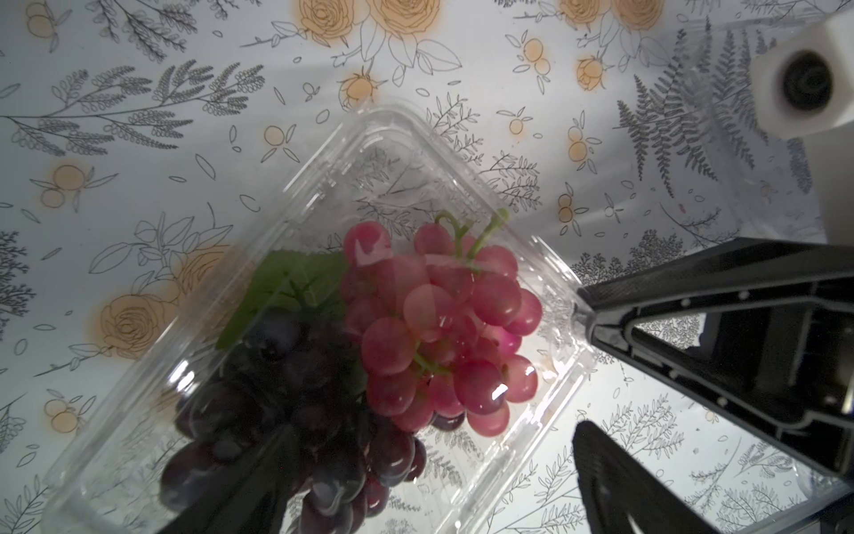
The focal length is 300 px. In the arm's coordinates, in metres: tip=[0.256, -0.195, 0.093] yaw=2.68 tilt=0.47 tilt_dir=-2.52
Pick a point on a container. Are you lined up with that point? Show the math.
Container: at (384, 173)
Going straight down, the gripper lands at: (399, 351)
Error right in the picture ≈ -0.007 m
Error up in the picture ≈ 0.093 m
Picture right, in the arm's axes = (cos(yaw), sin(yaw)) = (cos(2.68), sin(2.68)) = (-0.895, 0.445)
Picture up, in the arm's axes = (-sin(yaw), cos(yaw)) = (-0.445, -0.895)
Move = error right × picture right + error up × picture up = -0.007 × (-0.895, 0.445) + 0.093 × (-0.445, -0.895) = (-0.035, -0.086) m
Target = tip + move = (0.256, -0.195) + (-0.035, -0.086) = (0.221, -0.281) m
Length of the move = √((-0.035)² + (-0.086)²) = 0.093 m
Lined up (within 0.02 m)? 0.093 ≥ 0.02, so no
